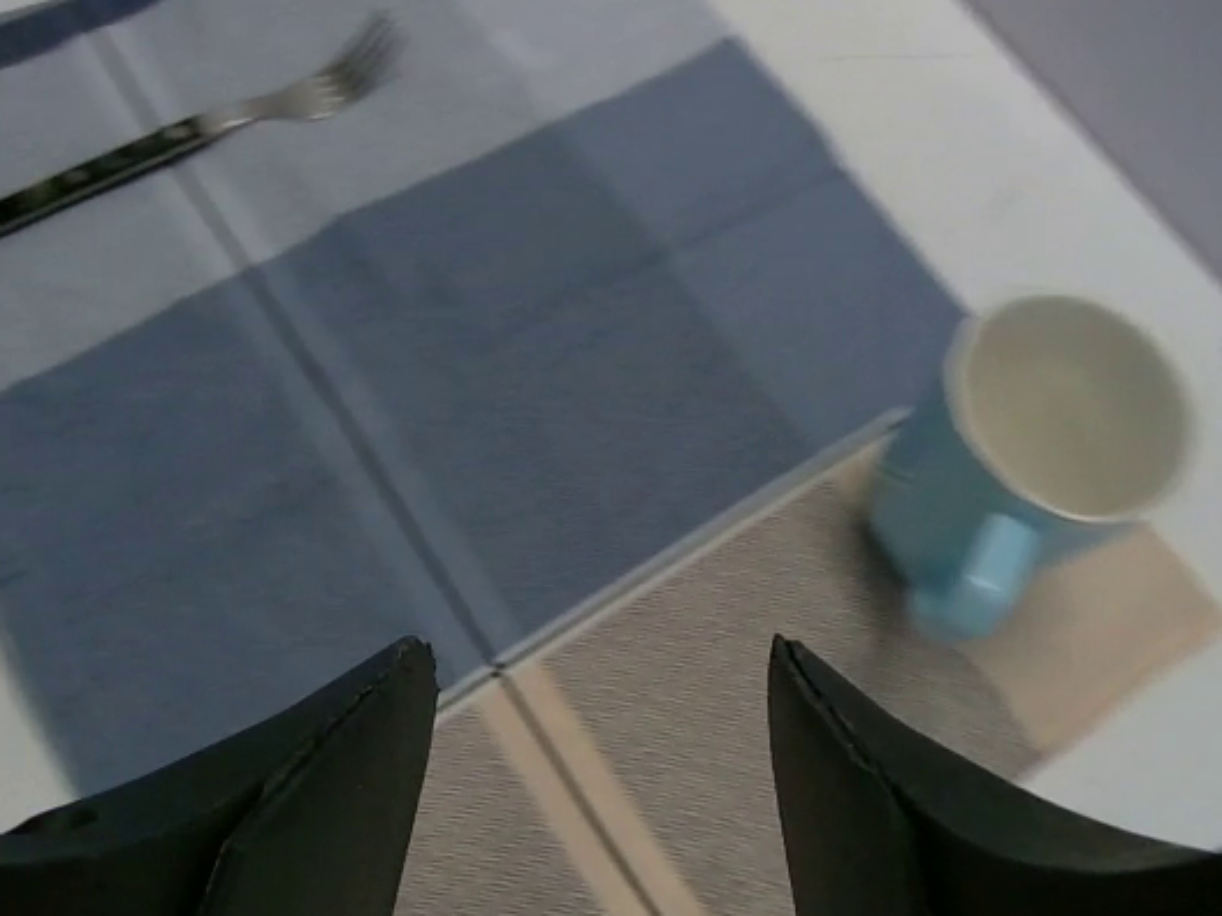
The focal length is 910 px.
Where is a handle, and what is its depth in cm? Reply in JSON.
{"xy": [170, 142], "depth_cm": 40.1}
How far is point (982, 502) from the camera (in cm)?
28.2
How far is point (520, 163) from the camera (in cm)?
41.9
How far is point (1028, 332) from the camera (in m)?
0.294
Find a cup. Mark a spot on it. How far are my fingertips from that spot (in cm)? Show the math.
Where the fingertips would meet: pixel (599, 662), depth ≈ 14.9 cm
Cup: pixel (1051, 432), depth ≈ 29.3 cm
Ahead = object depth - fingertip depth = 29.3 - 14.9 = 14.4 cm
Right of the fingertips ≈ 14.0 cm
Down from the fingertips ≈ -5.8 cm
Distance = sqrt(ahead^2 + right^2 + down^2) = sqrt(14.4^2 + 14.0^2 + (-5.8)^2) = 20.9 cm
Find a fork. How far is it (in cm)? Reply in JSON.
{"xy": [355, 70], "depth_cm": 42.7}
